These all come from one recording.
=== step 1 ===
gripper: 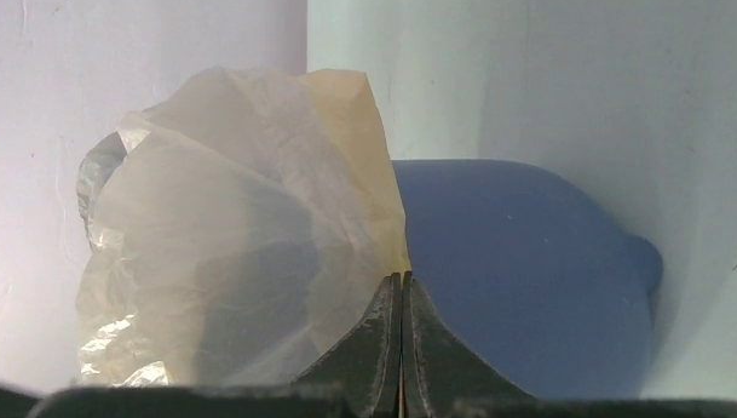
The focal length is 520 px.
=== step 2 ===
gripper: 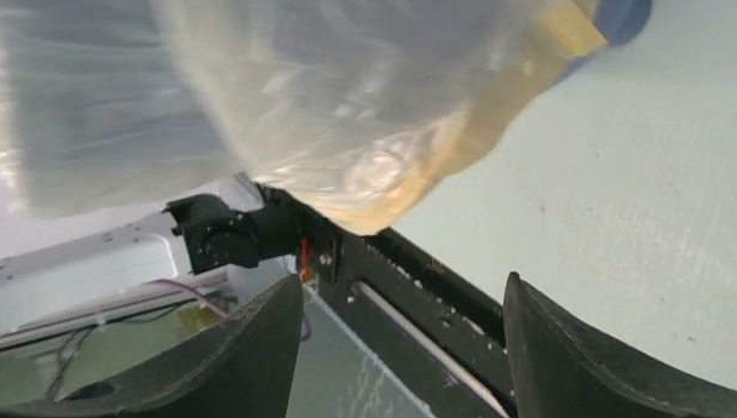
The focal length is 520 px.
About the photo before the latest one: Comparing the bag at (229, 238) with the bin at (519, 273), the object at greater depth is the bin.
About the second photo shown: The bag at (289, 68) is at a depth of 14cm.
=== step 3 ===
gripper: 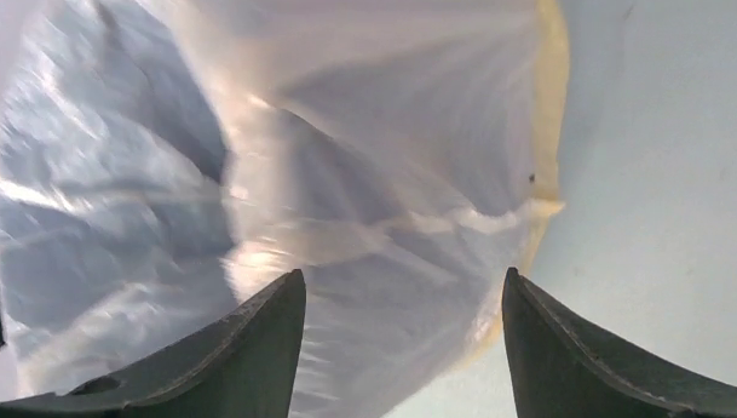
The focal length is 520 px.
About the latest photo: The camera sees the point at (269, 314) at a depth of 11cm.
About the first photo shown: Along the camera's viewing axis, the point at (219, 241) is 17cm out.
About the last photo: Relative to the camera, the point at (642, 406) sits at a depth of 6cm.
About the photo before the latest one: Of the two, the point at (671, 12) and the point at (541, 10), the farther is the point at (671, 12).
